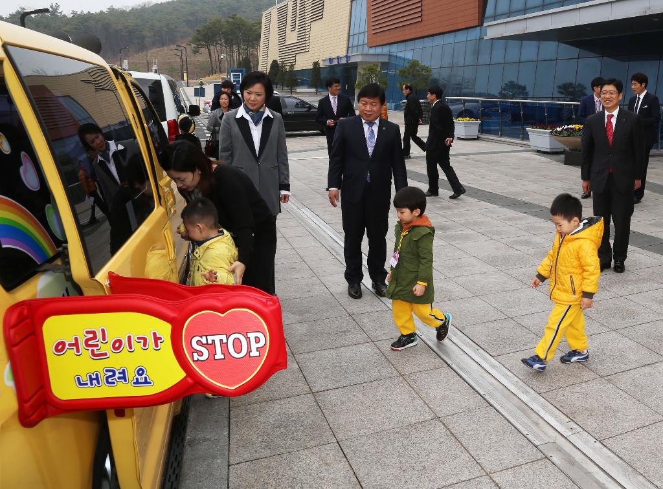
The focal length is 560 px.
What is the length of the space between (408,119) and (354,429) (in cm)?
1084

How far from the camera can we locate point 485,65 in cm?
2697

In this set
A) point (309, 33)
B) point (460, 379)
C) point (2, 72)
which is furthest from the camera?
point (309, 33)

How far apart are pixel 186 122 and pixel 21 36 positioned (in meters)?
5.13

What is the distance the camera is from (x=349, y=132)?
4945mm

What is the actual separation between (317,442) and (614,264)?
4061 millimetres

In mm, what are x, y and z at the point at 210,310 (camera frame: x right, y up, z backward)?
(-328, -180, -1531)

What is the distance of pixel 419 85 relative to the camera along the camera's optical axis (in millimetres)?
30438

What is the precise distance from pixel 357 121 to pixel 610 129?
2.55m

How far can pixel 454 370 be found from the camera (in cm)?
383

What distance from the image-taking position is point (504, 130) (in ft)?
60.1

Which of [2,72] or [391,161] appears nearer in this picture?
[2,72]

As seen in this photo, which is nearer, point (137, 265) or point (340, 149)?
point (137, 265)

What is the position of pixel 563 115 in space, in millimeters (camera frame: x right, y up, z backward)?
(6400, 3561, -15547)

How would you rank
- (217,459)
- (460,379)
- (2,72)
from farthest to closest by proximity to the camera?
(460,379) > (217,459) > (2,72)

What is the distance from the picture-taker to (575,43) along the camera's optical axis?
2058 cm

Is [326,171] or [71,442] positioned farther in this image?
[326,171]

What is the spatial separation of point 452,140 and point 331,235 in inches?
123

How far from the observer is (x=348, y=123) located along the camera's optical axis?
4969 millimetres

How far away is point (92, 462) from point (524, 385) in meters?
2.71

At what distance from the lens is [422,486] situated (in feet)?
8.87

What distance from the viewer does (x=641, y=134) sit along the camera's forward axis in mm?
5387

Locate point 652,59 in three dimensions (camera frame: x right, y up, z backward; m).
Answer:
(9.85, 5.68, -17.31)
